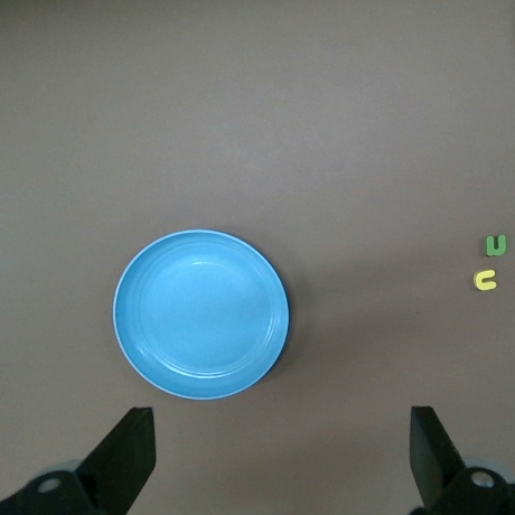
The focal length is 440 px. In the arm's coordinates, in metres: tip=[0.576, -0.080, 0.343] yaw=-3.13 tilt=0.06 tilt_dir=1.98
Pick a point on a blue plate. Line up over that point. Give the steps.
Blue plate: pixel (202, 315)
Going straight down, the gripper lands at: (296, 262)
Offset right in the image: about -0.113 m
Offset up in the image: about -0.059 m
Image right, in the arm's axes = (cos(yaw), sin(yaw)) = (cos(-3.13), sin(-3.13)) = (-1.000, -0.012)
Image up, in the arm's axes = (-sin(yaw), cos(yaw)) = (0.012, -1.000)
Move = offset right * image right + offset up * image up = -0.113 * (-1.000, -0.012) + (-0.059) * (0.012, -1.000) = (0.112, 0.060) m
New position = tip + move = (0.576, -0.080) + (0.112, 0.060) = (0.688, -0.020) m
Distance to move = sqrt(0.112^2 + 0.060^2) = 0.127 m
Already lined up (within 0.02 m)? 0.127 >= 0.02, so no
